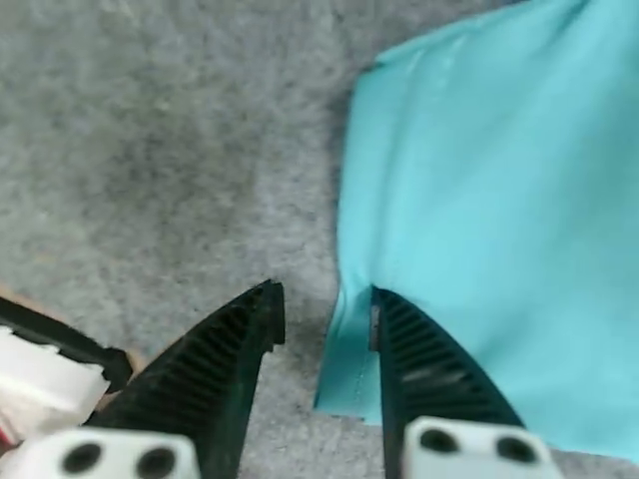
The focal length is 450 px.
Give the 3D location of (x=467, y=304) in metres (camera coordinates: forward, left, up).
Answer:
(0.114, -0.039, -0.018)

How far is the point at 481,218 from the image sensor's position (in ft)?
0.33

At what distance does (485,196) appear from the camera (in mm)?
97

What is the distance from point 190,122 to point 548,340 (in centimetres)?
10.2

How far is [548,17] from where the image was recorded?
77mm

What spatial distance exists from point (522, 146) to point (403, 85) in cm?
2.7

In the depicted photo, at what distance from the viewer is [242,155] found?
0.333 ft

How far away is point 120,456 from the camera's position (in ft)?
0.23

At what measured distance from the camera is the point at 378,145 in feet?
0.31

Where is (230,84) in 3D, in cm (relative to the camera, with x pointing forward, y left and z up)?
(9.3, 1.7, 3.0)

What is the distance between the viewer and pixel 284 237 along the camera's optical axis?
4.43 inches

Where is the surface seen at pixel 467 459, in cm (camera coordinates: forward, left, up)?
(7.2, -2.4, -3.6)

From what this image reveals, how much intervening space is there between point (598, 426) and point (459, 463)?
0.275 feet

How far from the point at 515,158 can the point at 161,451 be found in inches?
3.31

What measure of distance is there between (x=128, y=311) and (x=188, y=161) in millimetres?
59

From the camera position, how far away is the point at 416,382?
3.51 inches

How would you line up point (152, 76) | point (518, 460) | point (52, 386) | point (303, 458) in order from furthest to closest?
point (303, 458), point (52, 386), point (152, 76), point (518, 460)

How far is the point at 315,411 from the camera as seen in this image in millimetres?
151

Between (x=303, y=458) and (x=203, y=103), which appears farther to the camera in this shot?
(x=303, y=458)

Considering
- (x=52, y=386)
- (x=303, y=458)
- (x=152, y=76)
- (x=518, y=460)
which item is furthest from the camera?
(x=303, y=458)

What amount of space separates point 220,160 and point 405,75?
4.4 cm

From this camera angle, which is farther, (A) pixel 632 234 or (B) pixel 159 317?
(B) pixel 159 317

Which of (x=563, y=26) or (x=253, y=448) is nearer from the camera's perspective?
(x=563, y=26)
